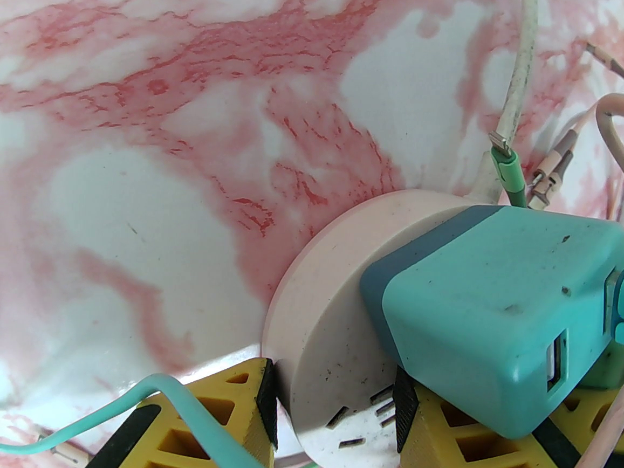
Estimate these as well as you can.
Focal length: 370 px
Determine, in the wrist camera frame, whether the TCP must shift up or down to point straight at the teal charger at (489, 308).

Up

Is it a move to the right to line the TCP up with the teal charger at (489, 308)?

Yes

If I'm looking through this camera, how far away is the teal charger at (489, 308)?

About 2.0 in

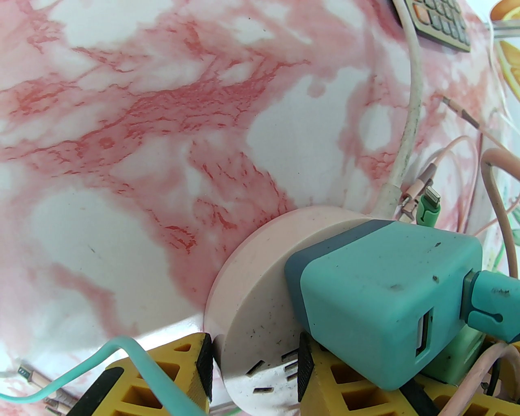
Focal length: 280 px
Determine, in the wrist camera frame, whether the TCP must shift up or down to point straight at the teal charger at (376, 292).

Up

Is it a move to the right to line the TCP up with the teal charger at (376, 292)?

Yes

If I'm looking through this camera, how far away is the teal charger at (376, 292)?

About 1.9 in

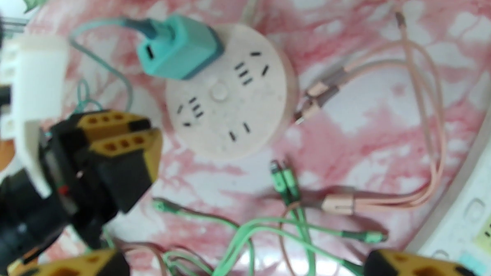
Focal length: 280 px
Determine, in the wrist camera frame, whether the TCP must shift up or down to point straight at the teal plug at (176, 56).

Up

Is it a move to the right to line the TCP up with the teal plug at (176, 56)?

No

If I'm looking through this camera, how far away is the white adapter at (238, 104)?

About 7.4 in

